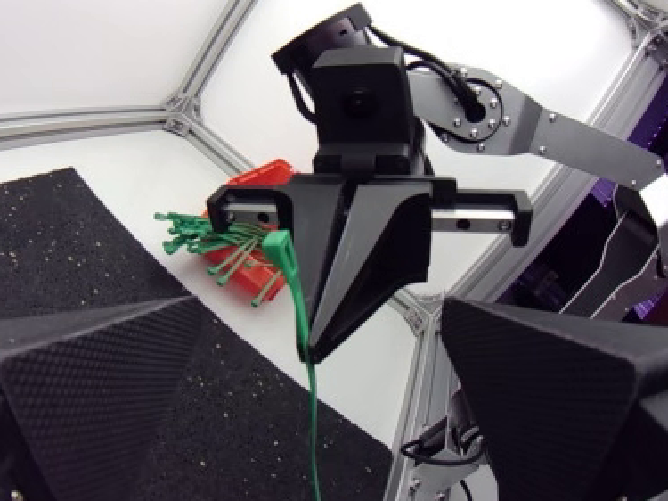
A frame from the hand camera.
- How much distance lies between the spot at pixel column 97, row 353 and the red box seen at column 271, row 173, point to point? If it isn't there, say "can't see it".
- 621 mm
- The spot at pixel column 408, row 396 is how far from the camera?
- 584 mm
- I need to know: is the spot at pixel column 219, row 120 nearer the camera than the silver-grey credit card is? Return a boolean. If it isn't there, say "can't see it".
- can't see it
